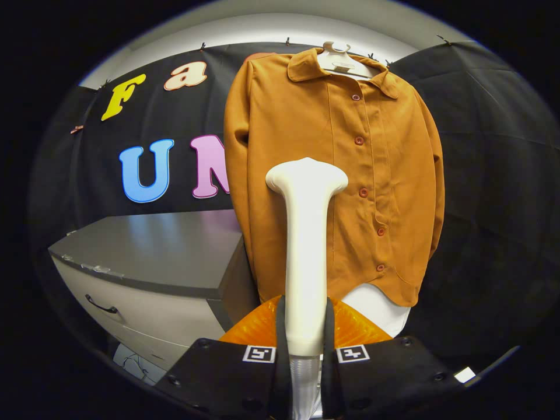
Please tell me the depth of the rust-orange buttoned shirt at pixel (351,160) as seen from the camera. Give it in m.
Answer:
0.291 meters
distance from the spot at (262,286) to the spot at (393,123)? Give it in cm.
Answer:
41.7 centimeters
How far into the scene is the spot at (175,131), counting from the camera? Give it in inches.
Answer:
28.5 inches
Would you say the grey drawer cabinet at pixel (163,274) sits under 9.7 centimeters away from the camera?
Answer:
No
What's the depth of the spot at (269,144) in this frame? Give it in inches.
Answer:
11.2 inches
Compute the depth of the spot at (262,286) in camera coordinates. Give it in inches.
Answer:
12.0 inches
